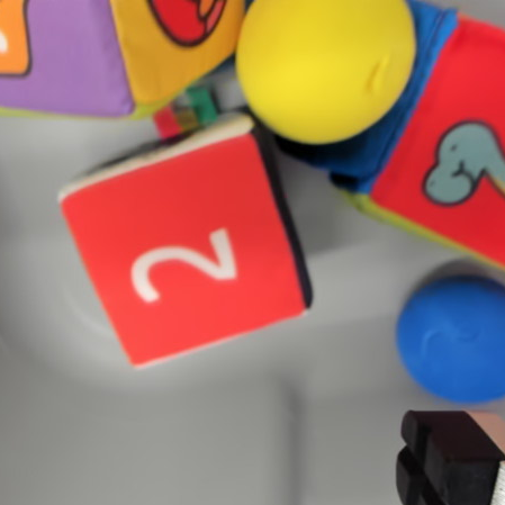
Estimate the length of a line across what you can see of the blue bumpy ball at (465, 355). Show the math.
Actual span ≈ 5.7 cm
Endpoints: (465, 278), (465, 402)
Apparent span = 402 − 278 = 124 px
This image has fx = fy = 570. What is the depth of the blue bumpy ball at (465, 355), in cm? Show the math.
Distance = focal length × actual span ÷ apparent span = 570 × 5.7 ÷ 124 = 26.2 cm
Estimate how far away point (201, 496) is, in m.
0.261
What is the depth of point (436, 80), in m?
0.202
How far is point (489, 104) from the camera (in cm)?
20.0
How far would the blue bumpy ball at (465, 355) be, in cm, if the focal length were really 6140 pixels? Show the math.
Distance = focal length × actual span ÷ apparent span = 6140 × 5.7 ÷ 124 = 282.2 cm
